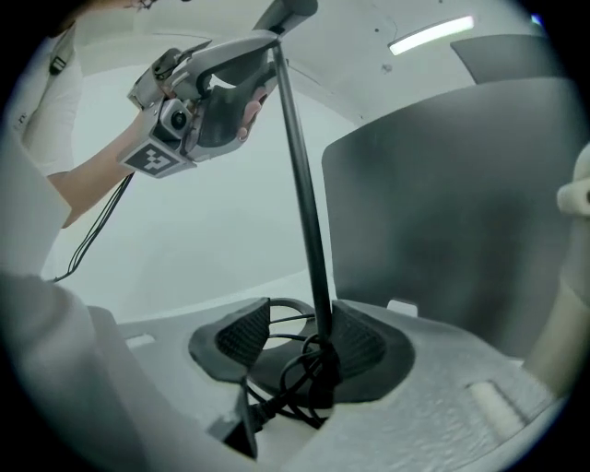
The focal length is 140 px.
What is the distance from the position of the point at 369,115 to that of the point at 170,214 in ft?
12.986

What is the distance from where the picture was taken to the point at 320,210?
58.63 inches

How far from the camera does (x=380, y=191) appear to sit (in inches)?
5.37

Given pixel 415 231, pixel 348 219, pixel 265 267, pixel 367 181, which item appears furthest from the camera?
pixel 265 267

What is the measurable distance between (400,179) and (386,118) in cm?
6.9

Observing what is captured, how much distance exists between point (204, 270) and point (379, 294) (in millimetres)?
1070

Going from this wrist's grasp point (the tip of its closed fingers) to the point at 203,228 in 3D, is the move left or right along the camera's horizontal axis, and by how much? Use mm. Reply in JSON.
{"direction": "left", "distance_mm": 651}

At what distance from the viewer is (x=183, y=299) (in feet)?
2.558

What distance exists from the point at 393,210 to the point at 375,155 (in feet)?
0.210

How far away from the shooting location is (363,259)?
0.169m

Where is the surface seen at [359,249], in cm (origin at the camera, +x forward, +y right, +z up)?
(17.3, 8.3, -2.1)

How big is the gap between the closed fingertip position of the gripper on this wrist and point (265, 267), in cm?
109.4

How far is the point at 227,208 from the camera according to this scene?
0.969m

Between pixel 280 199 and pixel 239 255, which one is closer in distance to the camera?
pixel 239 255

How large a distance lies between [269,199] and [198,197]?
21.96 inches

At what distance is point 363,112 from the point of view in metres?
2.477

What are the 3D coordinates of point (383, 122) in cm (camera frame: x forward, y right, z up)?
(11.2, 9.3, 12.0)

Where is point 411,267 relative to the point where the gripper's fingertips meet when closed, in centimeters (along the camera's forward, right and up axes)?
(1.3, 12.7, 1.7)

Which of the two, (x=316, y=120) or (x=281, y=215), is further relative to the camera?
(x=316, y=120)

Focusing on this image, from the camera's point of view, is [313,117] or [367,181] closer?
[367,181]

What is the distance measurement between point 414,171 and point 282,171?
1.262 metres

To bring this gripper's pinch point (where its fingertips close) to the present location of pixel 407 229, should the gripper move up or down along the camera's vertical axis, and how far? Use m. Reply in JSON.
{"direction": "up", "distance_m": 0.057}

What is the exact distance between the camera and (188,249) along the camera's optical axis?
817 mm

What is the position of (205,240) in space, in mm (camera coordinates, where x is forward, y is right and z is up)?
(882, -648, -47)

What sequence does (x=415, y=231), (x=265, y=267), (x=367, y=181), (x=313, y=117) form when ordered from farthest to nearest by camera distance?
(x=313, y=117) > (x=265, y=267) > (x=367, y=181) > (x=415, y=231)

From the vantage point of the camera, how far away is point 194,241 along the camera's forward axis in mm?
839

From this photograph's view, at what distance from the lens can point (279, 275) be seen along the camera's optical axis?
4.002ft
